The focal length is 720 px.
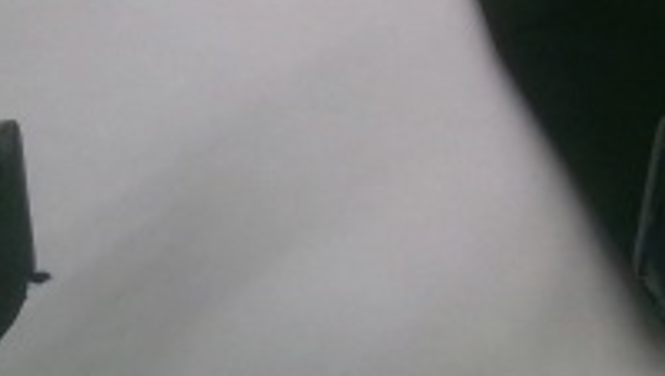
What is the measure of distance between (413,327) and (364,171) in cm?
3.4

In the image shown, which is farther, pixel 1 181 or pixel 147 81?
pixel 147 81

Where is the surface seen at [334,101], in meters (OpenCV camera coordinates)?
(0.000, -0.020, 0.164)

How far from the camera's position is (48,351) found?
133 mm

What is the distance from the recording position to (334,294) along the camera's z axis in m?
0.151

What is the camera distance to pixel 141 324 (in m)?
0.139

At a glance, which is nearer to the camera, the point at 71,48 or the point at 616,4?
the point at 71,48

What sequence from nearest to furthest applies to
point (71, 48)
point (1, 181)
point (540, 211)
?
point (1, 181) < point (71, 48) < point (540, 211)

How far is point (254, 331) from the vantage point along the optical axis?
144 millimetres

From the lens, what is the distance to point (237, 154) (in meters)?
0.154

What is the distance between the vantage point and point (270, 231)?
15.1 cm

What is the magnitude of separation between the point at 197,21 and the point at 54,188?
4.9 cm

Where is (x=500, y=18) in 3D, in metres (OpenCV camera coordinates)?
(0.042, -0.043, 0.182)

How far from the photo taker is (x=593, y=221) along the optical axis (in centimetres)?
17.3

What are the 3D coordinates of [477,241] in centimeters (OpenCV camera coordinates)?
(3.1, 1.1, 16.3)

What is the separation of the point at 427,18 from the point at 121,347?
0.104m

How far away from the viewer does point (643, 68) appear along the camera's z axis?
176 mm

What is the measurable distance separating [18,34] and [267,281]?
75 millimetres

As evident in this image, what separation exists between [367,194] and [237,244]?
1.21 inches

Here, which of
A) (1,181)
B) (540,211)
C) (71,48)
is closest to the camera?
(1,181)

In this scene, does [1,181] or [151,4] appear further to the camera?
[151,4]

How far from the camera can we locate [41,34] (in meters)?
0.149

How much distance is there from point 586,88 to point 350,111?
57 millimetres
